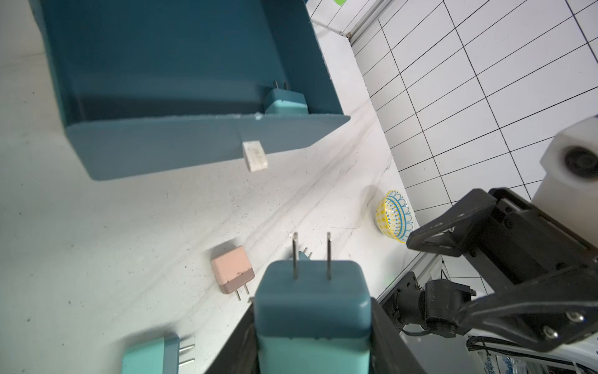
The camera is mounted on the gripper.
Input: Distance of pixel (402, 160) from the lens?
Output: 71.8 centimetres
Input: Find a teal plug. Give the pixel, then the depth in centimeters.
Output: (312, 311), 6.9 centimetres
